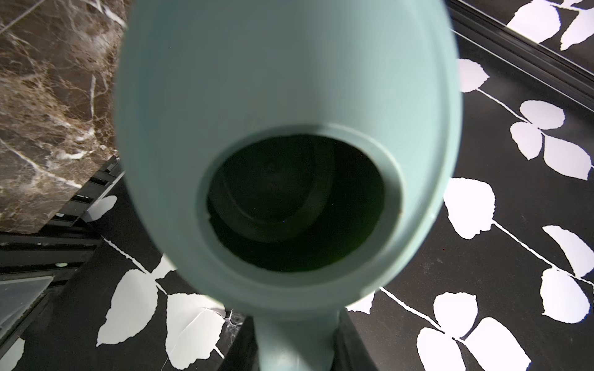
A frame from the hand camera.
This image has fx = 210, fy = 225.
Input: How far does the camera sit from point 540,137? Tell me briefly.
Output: 39.5 centimetres.
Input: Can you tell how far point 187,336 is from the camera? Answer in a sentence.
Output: It's 31.0 centimetres away.
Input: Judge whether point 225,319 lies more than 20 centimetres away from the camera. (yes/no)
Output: Yes.
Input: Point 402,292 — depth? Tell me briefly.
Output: 32.7 centimetres, roughly.
